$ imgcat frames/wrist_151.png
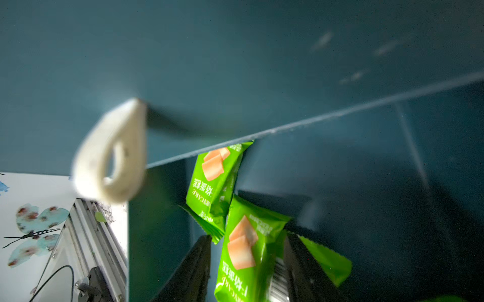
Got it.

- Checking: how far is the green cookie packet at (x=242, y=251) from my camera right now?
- 98 mm.
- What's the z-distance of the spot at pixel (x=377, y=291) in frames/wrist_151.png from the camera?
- 90 mm.
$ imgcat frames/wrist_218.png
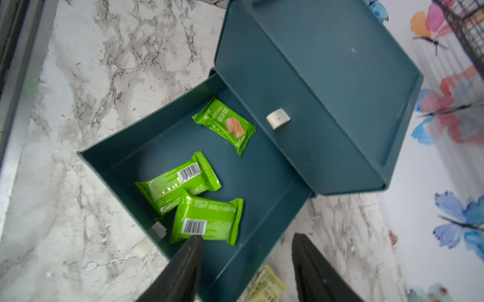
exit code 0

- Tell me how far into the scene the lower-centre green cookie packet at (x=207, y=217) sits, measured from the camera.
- 194 mm.
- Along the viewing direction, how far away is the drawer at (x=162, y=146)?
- 218 mm.
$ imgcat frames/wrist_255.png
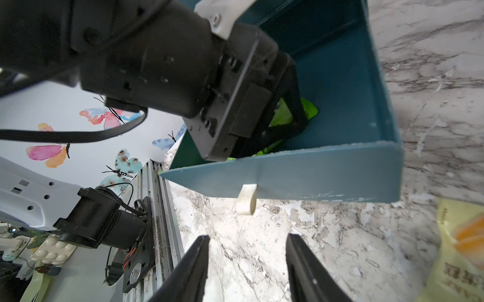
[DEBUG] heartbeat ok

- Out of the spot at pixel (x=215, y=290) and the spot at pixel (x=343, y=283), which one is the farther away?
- The spot at pixel (x=215, y=290).
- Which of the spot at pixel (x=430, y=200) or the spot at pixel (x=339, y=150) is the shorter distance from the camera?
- The spot at pixel (x=339, y=150).
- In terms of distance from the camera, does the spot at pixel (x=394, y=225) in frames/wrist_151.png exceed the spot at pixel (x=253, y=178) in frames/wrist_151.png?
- No.
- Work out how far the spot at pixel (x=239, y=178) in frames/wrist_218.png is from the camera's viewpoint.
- 240 mm.
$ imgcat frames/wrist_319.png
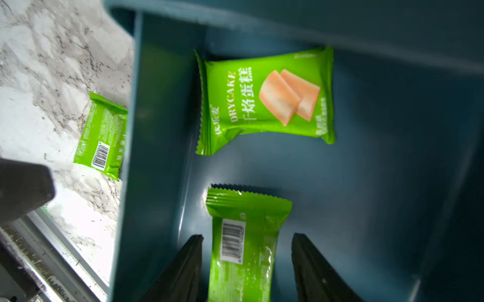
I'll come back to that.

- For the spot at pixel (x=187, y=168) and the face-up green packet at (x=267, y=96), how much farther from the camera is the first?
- 22 mm.
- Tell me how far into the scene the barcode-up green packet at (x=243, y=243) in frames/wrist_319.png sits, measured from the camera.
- 105 mm.
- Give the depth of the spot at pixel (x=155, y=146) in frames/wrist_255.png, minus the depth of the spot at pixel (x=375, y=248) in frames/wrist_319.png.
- 516 mm.
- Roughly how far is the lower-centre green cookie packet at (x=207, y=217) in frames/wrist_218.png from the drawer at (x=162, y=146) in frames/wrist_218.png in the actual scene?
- 102 mm.
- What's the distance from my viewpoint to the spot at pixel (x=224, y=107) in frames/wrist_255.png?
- 90 mm.
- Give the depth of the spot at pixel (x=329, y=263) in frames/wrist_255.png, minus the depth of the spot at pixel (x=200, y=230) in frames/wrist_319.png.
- 42 mm.
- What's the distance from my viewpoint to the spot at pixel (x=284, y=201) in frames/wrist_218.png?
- 240 mm.
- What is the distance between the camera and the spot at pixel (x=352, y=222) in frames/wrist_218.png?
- 401 mm.
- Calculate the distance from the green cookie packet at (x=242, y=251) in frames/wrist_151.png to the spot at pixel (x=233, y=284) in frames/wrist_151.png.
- 17 mm.
